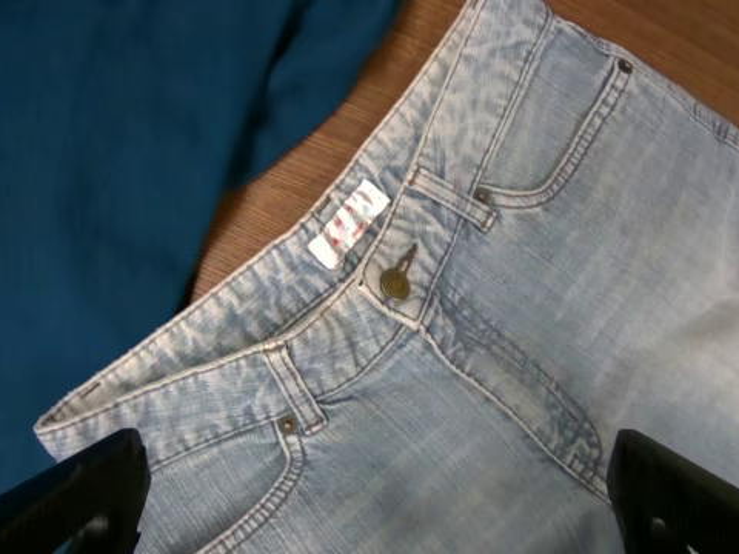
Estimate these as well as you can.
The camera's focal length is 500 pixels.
Question: Tell me how far into the scene the blue shirt near (43, 183) sits, measured from the camera.
Answer: It's roughly 21.4 cm from the lens.

Question: From the camera's point of view, which is nearer: point (373, 382) or point (5, 40)?
Answer: Point (5, 40) is closer to the camera.

Question: Range to the button near (394, 283)?
Answer: Maybe 26.9 cm.

Question: In this picture, how far from the camera is point (593, 327)?
Answer: The camera is 29.1 cm from point (593, 327).

Question: Give me the depth of point (584, 256).
Answer: Looks like 28.6 cm.

Question: Work out how far point (314, 216) is from the camera's viewpoint.
Answer: It's about 26.6 cm away.

Question: Tell me the distance from the viewpoint to point (316, 163).
Answer: Close to 26.7 cm.

